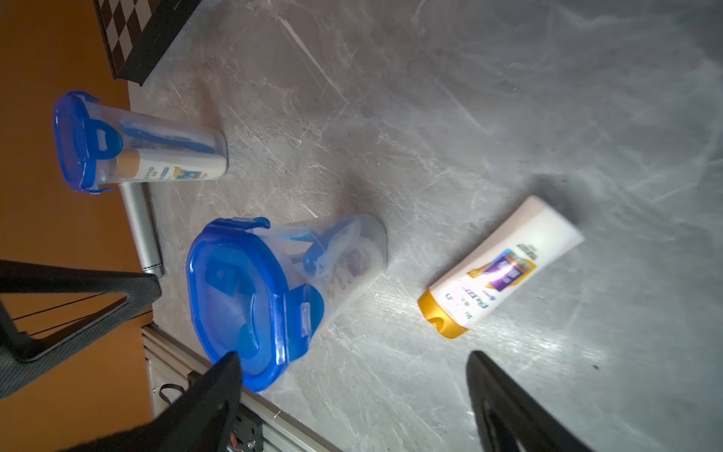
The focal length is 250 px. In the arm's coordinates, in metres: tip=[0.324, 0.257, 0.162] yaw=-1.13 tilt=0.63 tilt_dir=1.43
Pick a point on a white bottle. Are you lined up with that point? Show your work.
White bottle: pixel (536, 236)
Spot straight below the gripper: (444, 261)
Gap right in the image ≈ 0.061 m
Gap up in the image ≈ 0.032 m
Image right, in the arm's axes = (cos(yaw), sin(yaw)) = (cos(-1.13), sin(-1.13)) = (0.427, -0.904)
Image up, in the arm's axes = (-sin(yaw), cos(yaw)) = (0.904, 0.427)
Move = gap right · image right + gap up · image up = 0.061 · (0.427, -0.904) + 0.032 · (0.904, 0.427) = (0.055, -0.041) m
New position = tip + move = (0.324, 0.257) + (0.055, -0.041) = (0.379, 0.216) m
Length of the move = √(0.055² + (-0.041)²) = 0.069 m
Lined up (within 0.02 m)? 0.069 ≥ 0.02, so no
